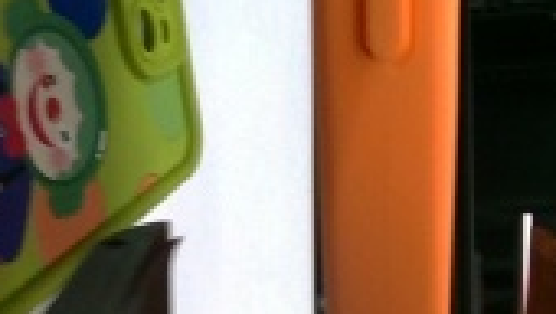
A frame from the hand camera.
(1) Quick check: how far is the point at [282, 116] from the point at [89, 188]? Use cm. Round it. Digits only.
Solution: 23
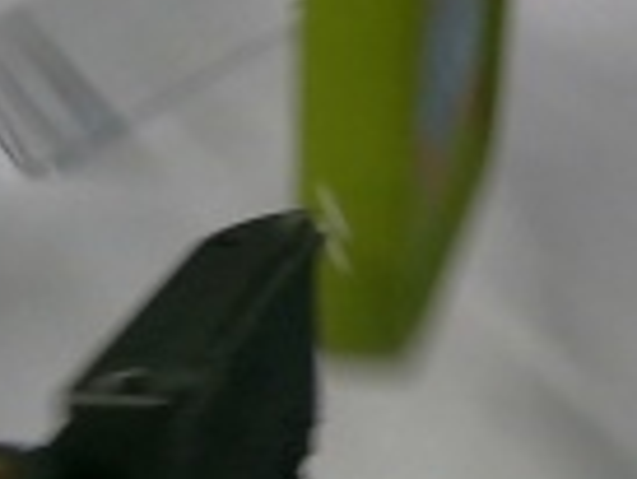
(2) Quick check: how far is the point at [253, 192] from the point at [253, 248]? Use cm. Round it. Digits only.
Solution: 17
